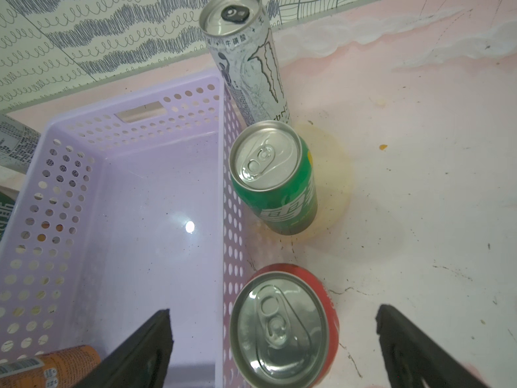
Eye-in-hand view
With respect to the gripper tips, the lateral displacement of the green can at pixel (270, 154) is 0.003 metres left.
In gripper coordinates, the offset from the fingertips to the slim silver can at pixel (233, 21) is 0.033 metres left, 0.123 metres up and 0.151 metres forward.
Distance from the fingertips to the red can at pixel (283, 319): 0.028 metres.
